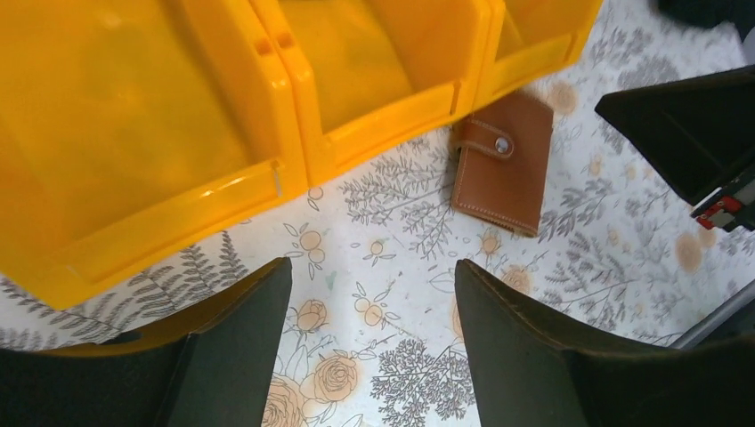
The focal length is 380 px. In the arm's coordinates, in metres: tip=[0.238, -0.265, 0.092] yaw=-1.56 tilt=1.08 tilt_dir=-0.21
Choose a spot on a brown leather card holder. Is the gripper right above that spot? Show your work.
Brown leather card holder: at (507, 131)
Going straight down, the gripper lands at: (318, 270)
Gap right in the picture ~ 0.129 m
Gap up in the picture ~ 0.102 m
Picture right, in the arm's axes = (cos(yaw), sin(yaw)) = (cos(-1.56), sin(-1.56)) = (0.011, -1.000)
Picture up, in the arm's axes = (-sin(yaw), cos(yaw)) = (1.000, 0.011)
Move = gap right * picture right + gap up * picture up = 0.129 * (0.011, -1.000) + 0.102 * (1.000, 0.011) = (0.103, -0.128) m
Goal = tip + move = (0.238, -0.265) + (0.103, -0.128) = (0.341, -0.393) m
Distance to move = sqrt(0.103**2 + (-0.128)**2) = 0.164 m
Lined up (within 0.02 m)? 0.164 >= 0.02, so no
